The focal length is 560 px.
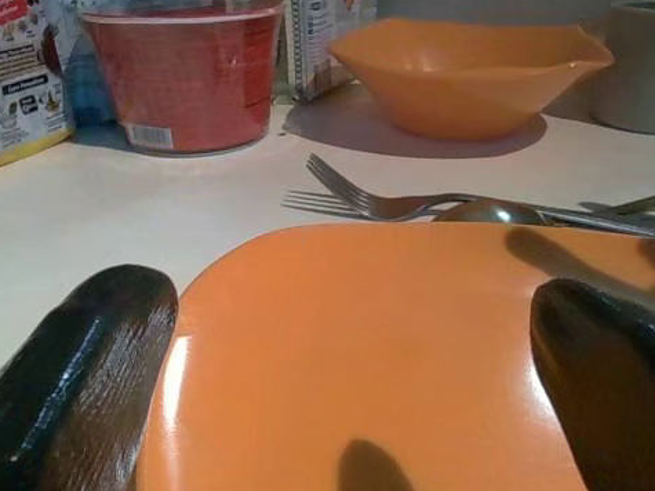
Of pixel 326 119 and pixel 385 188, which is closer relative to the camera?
pixel 385 188

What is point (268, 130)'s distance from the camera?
0.396 m

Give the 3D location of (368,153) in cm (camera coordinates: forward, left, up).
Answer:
(36.6, -2.7, 6.0)

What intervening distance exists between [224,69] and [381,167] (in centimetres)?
11.1

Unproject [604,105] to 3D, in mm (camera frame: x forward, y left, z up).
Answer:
(413, -202, 102)

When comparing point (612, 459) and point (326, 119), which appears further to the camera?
point (326, 119)

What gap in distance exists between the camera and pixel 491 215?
26.4 centimetres

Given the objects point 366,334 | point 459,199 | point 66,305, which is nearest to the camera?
point 66,305

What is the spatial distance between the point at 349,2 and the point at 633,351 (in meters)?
0.458

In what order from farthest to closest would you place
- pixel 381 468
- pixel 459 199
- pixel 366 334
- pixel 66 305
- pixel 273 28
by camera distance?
pixel 273 28 → pixel 459 199 → pixel 366 334 → pixel 381 468 → pixel 66 305

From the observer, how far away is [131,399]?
8.1 centimetres

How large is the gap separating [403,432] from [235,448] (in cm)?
4.4

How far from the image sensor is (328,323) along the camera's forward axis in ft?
0.605

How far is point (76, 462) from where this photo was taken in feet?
0.207

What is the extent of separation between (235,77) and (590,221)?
21.5 cm

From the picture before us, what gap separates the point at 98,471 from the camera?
0.227ft

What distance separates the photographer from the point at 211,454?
5.27 inches

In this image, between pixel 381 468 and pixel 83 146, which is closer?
pixel 381 468

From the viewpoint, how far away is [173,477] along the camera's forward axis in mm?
127

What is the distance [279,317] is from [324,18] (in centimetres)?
33.2

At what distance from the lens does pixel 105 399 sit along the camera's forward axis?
0.231 ft

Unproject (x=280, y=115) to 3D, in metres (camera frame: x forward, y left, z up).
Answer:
(0.438, 0.037, 0.102)

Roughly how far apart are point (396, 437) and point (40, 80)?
0.322 m
